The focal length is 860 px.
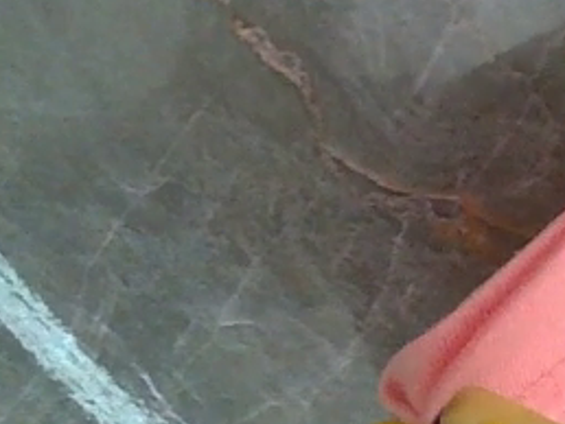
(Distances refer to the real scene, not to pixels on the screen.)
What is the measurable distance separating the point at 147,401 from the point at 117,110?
4.9 centimetres

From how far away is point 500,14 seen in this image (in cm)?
13.3

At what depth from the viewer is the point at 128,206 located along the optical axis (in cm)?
14.1

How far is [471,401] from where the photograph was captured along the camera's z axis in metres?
0.092

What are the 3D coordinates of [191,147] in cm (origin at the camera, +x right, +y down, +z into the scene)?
(-1.4, -1.0, 13.9)

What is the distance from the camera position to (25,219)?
0.464ft

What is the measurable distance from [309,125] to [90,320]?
0.047 meters

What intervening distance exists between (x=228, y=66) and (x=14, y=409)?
0.066 metres

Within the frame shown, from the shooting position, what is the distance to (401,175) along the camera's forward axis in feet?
0.461

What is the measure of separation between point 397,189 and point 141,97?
0.043m

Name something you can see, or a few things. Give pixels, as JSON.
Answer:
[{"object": "pink hem", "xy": [436, 377]}]

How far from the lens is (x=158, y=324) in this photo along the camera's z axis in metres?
0.147

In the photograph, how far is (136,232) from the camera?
14.2 cm

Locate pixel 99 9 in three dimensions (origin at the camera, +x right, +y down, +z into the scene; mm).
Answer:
(-27, -31, 132)

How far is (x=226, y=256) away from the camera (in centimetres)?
14.4
